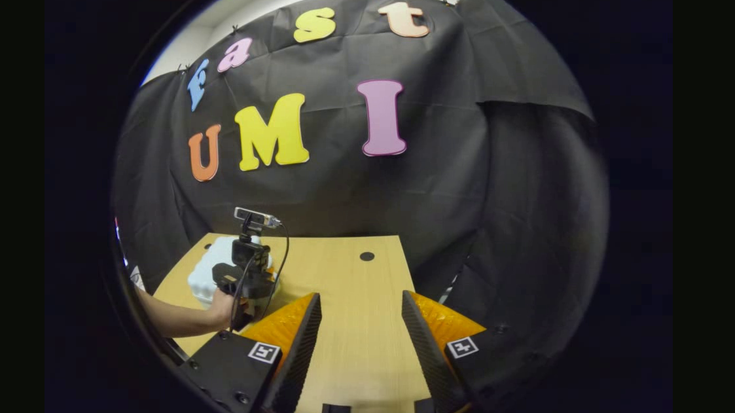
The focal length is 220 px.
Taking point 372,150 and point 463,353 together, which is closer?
point 463,353

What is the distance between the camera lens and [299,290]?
2.103 feet

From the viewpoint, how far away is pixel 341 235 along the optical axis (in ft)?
3.185

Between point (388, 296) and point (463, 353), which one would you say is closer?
point (463, 353)

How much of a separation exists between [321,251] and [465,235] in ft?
2.243

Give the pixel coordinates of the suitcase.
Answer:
(208, 275)

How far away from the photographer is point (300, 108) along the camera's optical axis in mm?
767

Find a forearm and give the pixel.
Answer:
[176, 321]

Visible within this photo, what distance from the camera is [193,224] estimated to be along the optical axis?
3.258 feet

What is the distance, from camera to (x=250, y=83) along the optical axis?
706 mm

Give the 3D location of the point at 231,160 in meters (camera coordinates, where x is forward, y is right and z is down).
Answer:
(0.842, -0.628, -0.264)

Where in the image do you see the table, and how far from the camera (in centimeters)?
(359,336), 46.9 centimeters

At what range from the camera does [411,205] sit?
2.998ft

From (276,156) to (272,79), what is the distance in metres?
0.408

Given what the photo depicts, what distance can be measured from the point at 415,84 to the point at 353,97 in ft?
0.841

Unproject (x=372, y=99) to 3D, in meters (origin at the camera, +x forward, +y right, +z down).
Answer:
(0.747, 0.025, -0.477)

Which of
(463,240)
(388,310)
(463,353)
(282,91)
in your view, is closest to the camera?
(463,353)

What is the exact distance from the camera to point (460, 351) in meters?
0.065

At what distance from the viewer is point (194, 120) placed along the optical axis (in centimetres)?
76.9

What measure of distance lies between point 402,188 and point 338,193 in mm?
265
